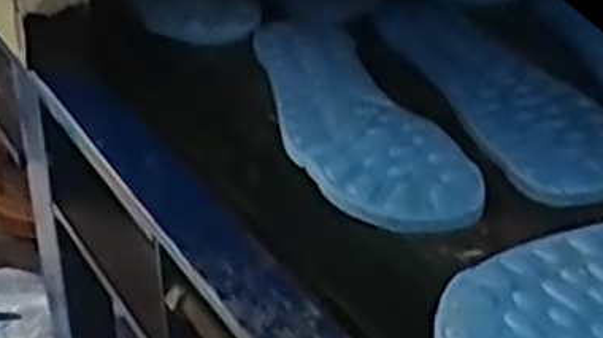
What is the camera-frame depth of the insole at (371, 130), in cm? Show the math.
Opposite edges: (261, 26), (463, 228)
Actual span parallel to the image plane ~ 16.9 cm
Span in pixels = sqrt((463 - 261)**2 + (228 - 26)**2) = 286 px
Focal length ~ 1050 px
Distance from the camera = focal length * actual span / span in pixels = 1050 * 16.9 / 286 = 62.0 cm
